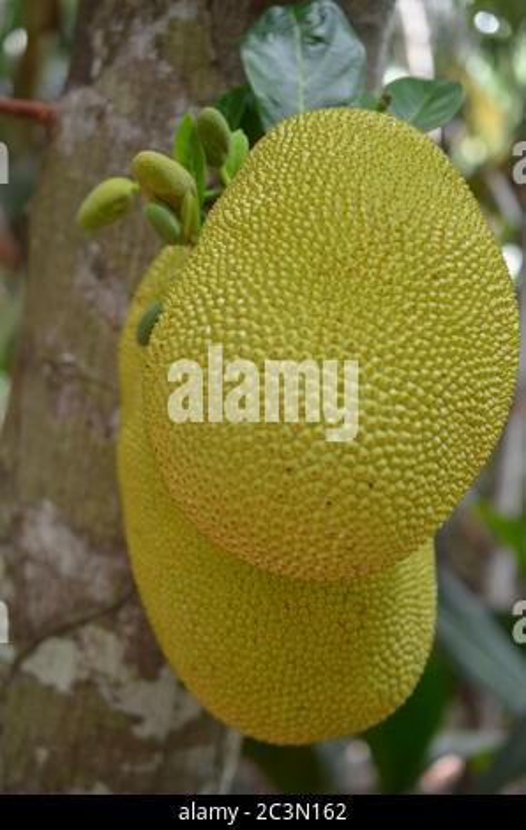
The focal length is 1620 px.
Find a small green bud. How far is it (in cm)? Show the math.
Location: (163, 177)
Edges: (135, 158), (193, 193)
Apparent span = sqrt((193 - 135)^2 + (193 - 158)^2) = 68 px
True span: about 4.6 cm
Depth = focal length * true span / apparent span = 1620 * 4.6 / 68 = 109.6 cm
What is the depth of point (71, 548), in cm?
138.8
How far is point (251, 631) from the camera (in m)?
1.119
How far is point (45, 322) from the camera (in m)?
1.411
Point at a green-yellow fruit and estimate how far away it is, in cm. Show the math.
Location: (260, 611)
Edges: (122, 336), (369, 724)
Apparent span = sqrt((369 - 122)^2 + (724 - 336)^2) = 460 px
True span: about 32.4 cm
Depth = focal length * true span / apparent span = 1620 * 32.4 / 460 = 114.1 cm
